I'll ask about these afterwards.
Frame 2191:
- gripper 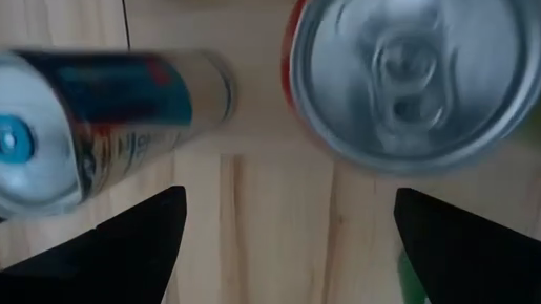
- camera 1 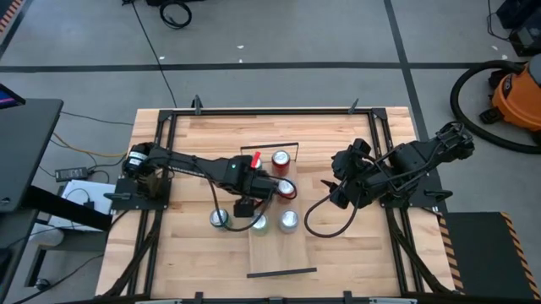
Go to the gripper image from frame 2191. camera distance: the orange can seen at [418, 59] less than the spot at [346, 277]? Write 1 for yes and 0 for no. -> 1
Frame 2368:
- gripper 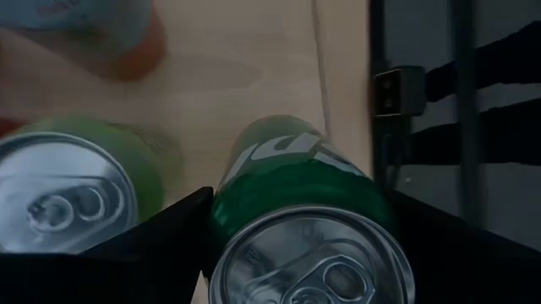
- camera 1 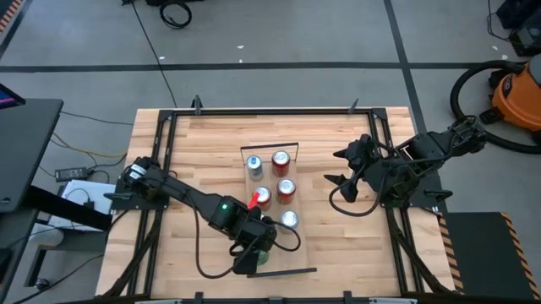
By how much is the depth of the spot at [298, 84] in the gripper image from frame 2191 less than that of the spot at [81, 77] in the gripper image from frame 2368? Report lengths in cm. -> 11.1
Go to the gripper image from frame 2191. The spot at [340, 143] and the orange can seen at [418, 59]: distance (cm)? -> 2.6
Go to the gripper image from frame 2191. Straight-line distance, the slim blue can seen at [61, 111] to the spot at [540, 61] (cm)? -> 11.8
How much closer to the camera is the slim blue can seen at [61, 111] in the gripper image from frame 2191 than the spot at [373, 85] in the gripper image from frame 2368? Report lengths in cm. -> 18.9
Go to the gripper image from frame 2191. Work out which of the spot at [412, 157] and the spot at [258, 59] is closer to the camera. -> spot at [412, 157]
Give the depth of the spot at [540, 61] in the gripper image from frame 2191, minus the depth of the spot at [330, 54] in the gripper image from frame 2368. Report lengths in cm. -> -19.5
